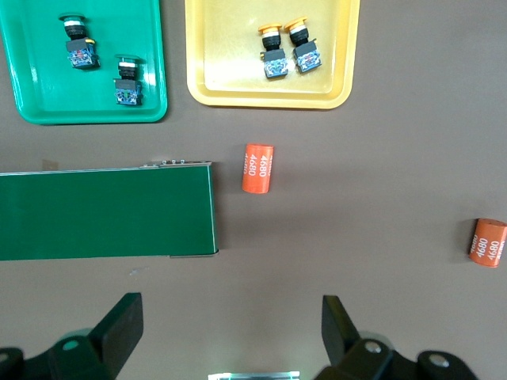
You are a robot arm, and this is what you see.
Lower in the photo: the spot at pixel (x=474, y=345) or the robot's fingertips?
the spot at pixel (x=474, y=345)
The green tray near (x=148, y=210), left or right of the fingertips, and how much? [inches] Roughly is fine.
6 inches to the left
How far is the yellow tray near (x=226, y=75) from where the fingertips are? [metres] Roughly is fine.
0.44 metres
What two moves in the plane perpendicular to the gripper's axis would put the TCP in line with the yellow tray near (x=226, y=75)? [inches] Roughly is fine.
1 inch to the left and 8 inches up
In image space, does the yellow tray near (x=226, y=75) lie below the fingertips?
no
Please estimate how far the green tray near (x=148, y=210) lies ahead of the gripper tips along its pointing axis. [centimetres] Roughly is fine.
34 centimetres
